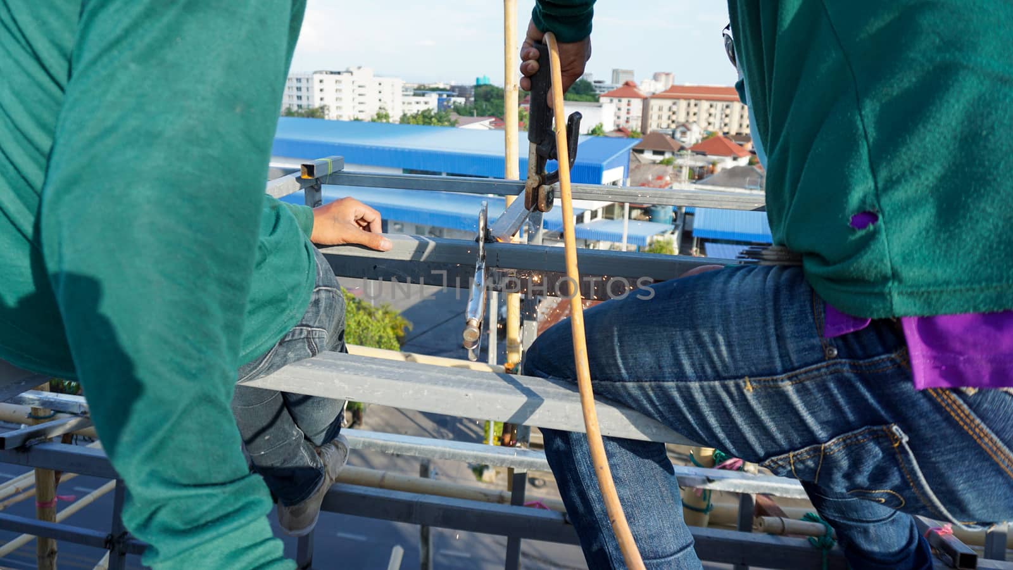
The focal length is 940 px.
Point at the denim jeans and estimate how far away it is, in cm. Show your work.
Position in the image: (293, 414)
Opposite edges: (275, 495), (323, 258)
Apparent size = √((323 - 275)² + (495 - 258)²) = 242 px
Real size ≈ 36.0 cm
Distance = focal length · real size / apparent size = 940 · 36.0 / 242 = 139.8 cm
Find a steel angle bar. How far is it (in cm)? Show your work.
Position in the image: (562, 529)
Opposite edges: (327, 496), (842, 561)
Apparent size = √((842 - 327)² + (561 - 496)²) = 519 px
Real size ≈ 91.9 cm
Distance = focal length · real size / apparent size = 940 · 91.9 / 519 = 166.4 cm
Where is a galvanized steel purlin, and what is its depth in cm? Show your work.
Position in the image: (518, 187)
Opposite edges: (275, 178), (761, 199)
Apparent size = √((761 - 275)² + (199 - 178)²) = 486 px
Real size ≈ 100.8 cm
Distance = focal length · real size / apparent size = 940 · 100.8 / 486 = 195.0 cm
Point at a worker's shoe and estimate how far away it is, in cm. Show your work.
Position in the image: (311, 505)
Opposite edges: (289, 534), (346, 439)
Apparent size = √((346 - 289)² + (534 - 439)²) = 111 px
Real size ≈ 18.2 cm
Distance = focal length · real size / apparent size = 940 · 18.2 / 111 = 154.1 cm
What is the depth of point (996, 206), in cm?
89.5
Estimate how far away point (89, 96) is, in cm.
83.7
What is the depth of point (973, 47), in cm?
89.9
